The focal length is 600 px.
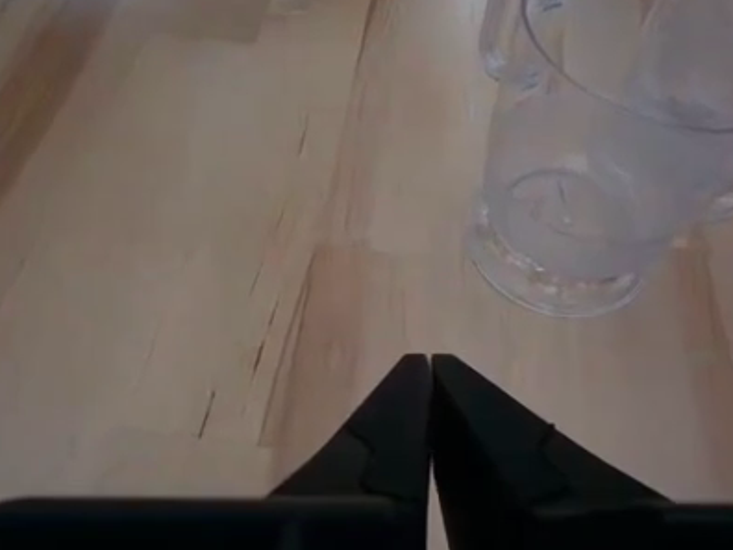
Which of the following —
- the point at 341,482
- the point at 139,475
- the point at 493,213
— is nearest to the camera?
the point at 341,482

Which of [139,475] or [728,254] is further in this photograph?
[728,254]

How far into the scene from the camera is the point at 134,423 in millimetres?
168

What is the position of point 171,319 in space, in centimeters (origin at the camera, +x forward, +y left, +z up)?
(18.8, 6.1, -1.4)

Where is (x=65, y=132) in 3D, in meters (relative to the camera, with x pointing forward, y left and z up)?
(0.233, 0.115, 0.055)

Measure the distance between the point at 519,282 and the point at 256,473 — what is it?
10.5 cm

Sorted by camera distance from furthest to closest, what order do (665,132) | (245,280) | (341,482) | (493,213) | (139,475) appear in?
1. (493,213)
2. (245,280)
3. (139,475)
4. (665,132)
5. (341,482)

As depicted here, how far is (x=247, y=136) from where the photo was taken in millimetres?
237

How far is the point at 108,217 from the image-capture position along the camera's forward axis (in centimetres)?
21.0

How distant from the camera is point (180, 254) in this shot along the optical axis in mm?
203

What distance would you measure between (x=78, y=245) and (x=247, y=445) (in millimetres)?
92

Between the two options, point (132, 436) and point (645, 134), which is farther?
point (132, 436)

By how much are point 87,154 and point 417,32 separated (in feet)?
0.513

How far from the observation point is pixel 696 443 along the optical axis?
17.4 cm

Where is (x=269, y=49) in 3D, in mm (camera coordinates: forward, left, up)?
(269, 43, 100)

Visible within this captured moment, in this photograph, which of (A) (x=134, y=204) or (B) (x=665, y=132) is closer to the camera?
(B) (x=665, y=132)

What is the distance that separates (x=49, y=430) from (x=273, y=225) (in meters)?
0.094

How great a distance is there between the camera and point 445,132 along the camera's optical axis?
0.244 m

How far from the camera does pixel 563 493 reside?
0.058 m

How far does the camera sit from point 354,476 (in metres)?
0.063

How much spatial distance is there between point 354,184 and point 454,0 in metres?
0.137

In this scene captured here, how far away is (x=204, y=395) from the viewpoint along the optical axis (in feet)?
0.571

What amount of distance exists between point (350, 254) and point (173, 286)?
0.059 meters
